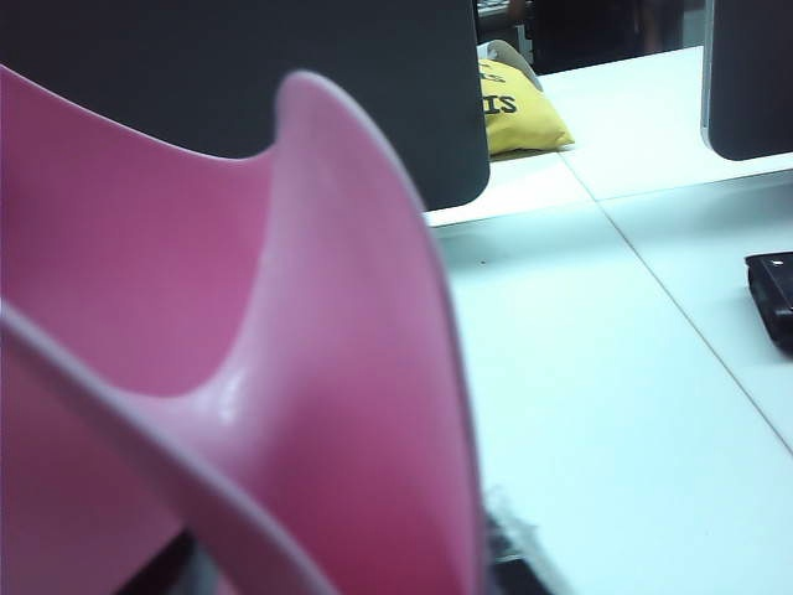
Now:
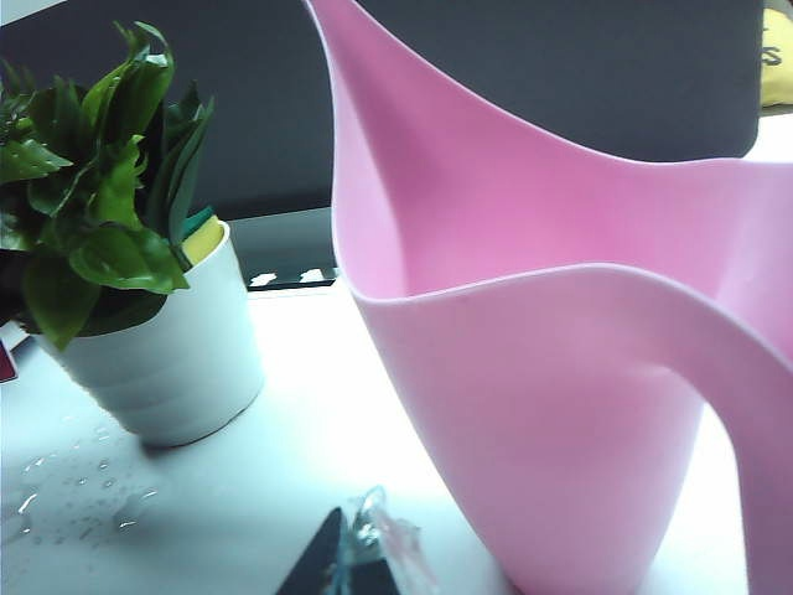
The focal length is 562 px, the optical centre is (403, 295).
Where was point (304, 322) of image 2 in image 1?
out of view
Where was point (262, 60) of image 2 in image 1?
out of view
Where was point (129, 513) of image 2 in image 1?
out of view
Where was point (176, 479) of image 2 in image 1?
out of view
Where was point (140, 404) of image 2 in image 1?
out of view
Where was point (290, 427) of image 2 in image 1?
out of view
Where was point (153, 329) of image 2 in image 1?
out of view
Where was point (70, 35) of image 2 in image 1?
out of view
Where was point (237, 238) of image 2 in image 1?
out of view
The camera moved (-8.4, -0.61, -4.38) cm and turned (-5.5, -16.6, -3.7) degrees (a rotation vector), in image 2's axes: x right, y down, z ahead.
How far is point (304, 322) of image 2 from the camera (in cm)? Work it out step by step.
In image 1: out of view, so can't triangulate
Depth: about 57.0 cm
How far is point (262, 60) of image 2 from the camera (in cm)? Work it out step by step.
In image 1: out of view, so can't triangulate
Depth: about 61.8 cm
